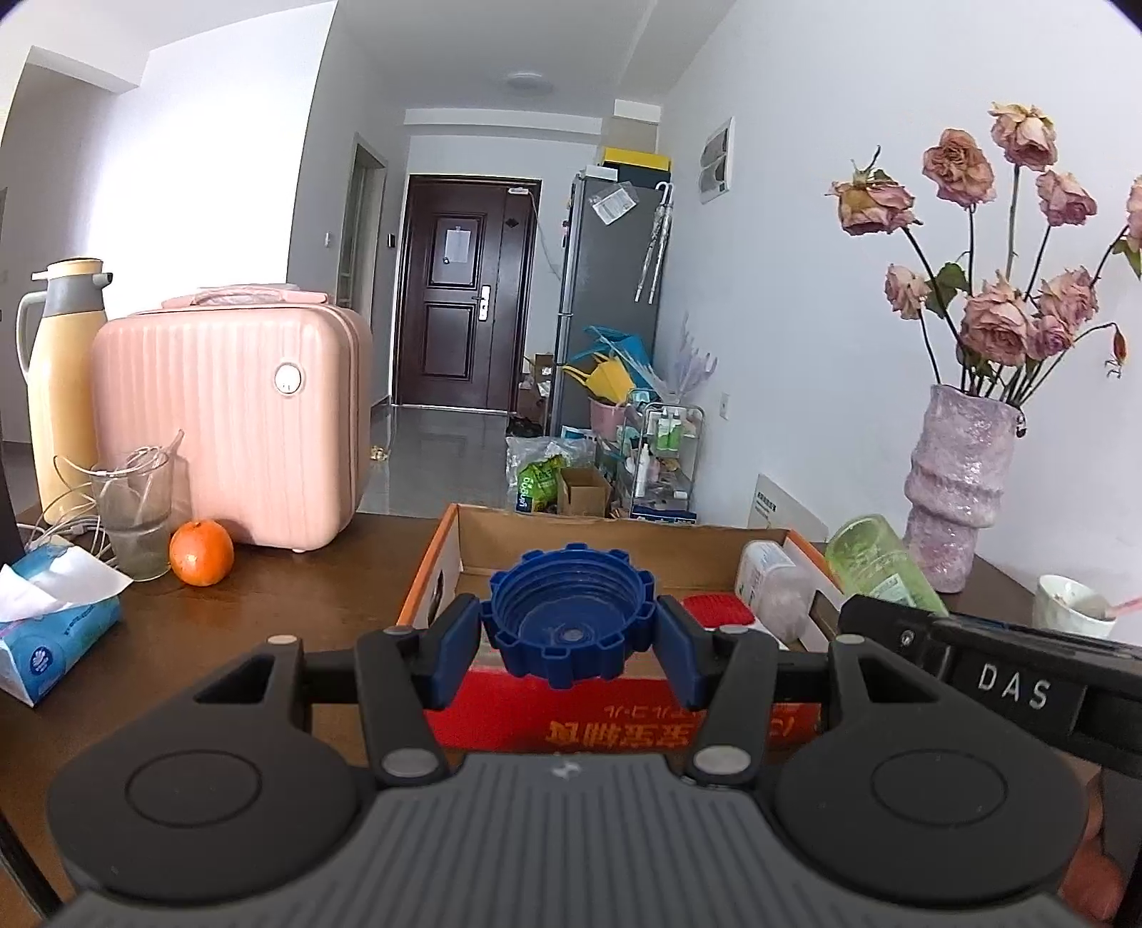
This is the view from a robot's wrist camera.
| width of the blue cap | 5 cm |
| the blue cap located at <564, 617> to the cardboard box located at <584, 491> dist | 212 cm |
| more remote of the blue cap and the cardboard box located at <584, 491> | the cardboard box |
